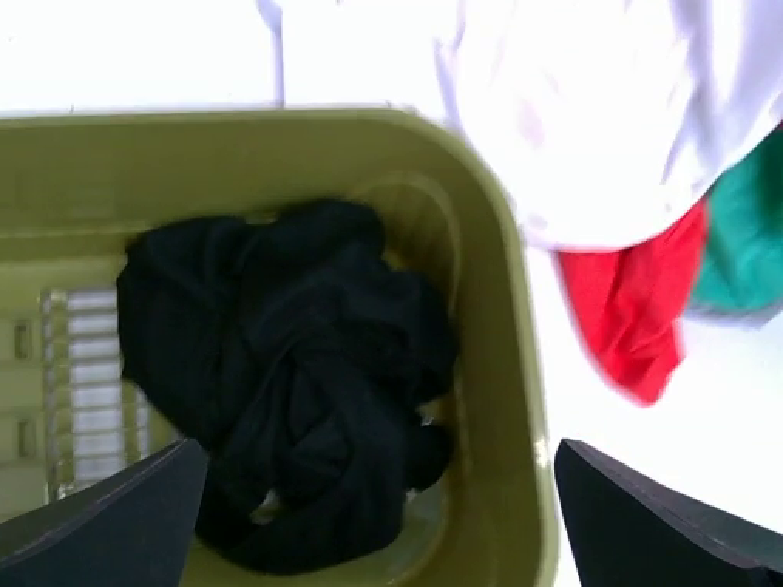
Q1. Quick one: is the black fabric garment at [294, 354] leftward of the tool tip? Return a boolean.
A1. true

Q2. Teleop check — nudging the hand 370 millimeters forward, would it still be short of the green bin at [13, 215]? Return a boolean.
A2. false

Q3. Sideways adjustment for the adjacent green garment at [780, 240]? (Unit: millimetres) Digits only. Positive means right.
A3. 284

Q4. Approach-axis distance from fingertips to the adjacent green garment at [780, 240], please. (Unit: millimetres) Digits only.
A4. 269

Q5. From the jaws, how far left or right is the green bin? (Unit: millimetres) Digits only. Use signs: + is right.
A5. -210

